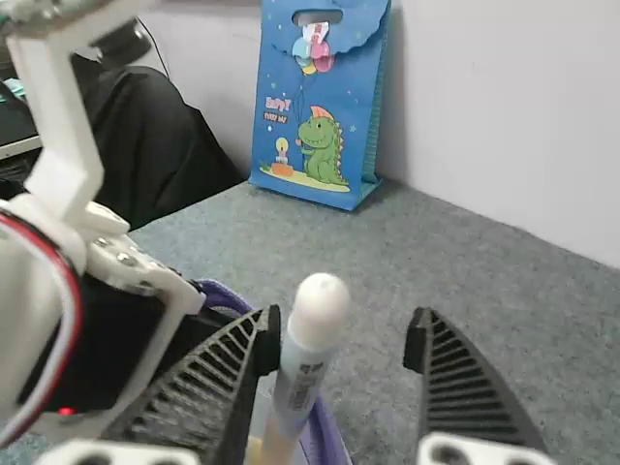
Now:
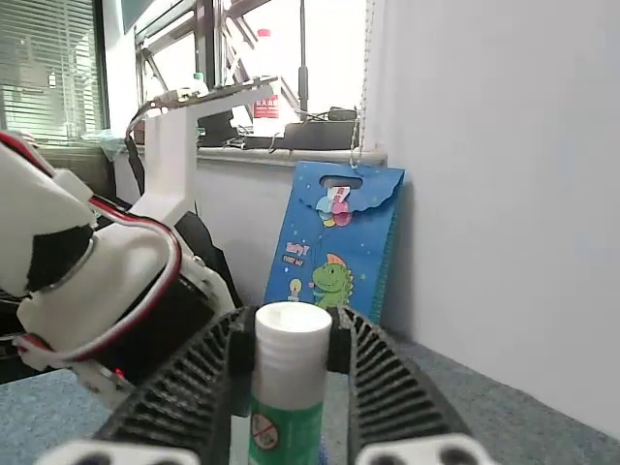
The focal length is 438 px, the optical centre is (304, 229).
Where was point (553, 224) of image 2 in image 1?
[565, 48]
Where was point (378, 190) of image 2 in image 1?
[362, 23]
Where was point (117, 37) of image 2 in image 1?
out of view
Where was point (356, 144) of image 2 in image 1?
out of view
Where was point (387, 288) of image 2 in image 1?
[380, 134]
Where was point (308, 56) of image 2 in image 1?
out of view
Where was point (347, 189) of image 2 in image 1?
[325, 26]
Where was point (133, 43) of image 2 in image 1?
out of view
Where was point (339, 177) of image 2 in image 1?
[314, 11]
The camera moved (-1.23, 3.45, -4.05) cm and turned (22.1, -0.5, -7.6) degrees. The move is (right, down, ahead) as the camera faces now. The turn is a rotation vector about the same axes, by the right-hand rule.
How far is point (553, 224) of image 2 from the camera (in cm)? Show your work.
Match in image 1: (565, 48)
Lens distortion: small
With the camera's turn undone = (565, 48) rotated by (-22.1, 0.5, 7.6) degrees = (563, 259)
Disparity in y = 259 - 224 = 35 px
Pixels from centre = 259 - 229 = 30 px
Depth = (focal length × move down - pixels from centre × move ahead) / disparity = (438 × 3.45 - 30 × (-4.05)) / 35 = (1511.1 - (-121.5)) / 35 = 1632.6 / 35 = 46.6 cm
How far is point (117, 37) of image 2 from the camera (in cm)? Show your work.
Match in image 1: out of view, so can't triangulate
Depth by eye ≈ 188.8 cm
